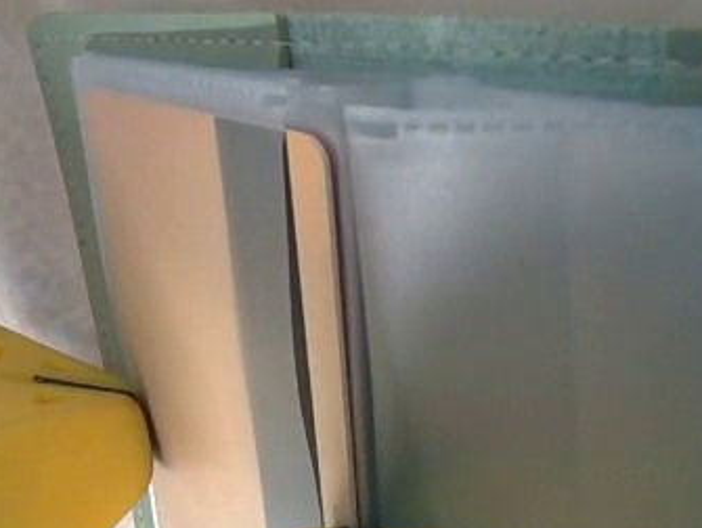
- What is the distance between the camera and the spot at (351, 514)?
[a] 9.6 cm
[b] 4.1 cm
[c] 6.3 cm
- a
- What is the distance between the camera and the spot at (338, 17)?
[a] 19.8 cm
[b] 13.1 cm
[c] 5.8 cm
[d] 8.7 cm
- d
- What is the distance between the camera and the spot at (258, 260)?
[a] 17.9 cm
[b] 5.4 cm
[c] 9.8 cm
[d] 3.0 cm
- c
